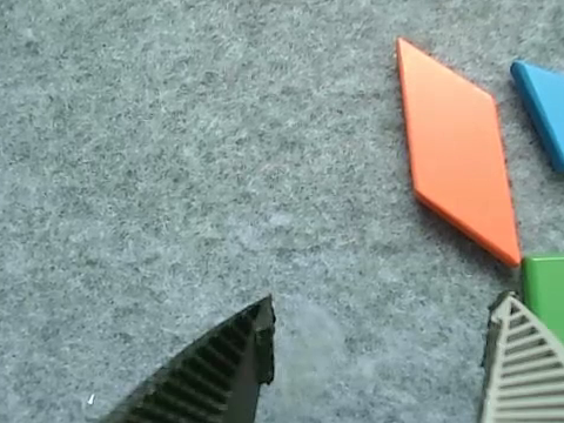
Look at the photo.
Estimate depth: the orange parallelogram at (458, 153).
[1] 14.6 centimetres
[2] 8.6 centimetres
[1] 14.6 centimetres

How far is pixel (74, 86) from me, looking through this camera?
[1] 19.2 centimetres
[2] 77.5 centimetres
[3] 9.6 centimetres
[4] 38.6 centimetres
[1] 19.2 centimetres

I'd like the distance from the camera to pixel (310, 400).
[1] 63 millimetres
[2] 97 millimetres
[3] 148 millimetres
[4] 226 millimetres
[3] 148 millimetres

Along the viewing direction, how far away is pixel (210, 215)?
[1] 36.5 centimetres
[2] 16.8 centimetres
[2] 16.8 centimetres

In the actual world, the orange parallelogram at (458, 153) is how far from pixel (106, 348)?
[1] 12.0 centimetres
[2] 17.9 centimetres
[1] 12.0 centimetres

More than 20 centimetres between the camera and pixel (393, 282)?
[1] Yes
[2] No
[2] No

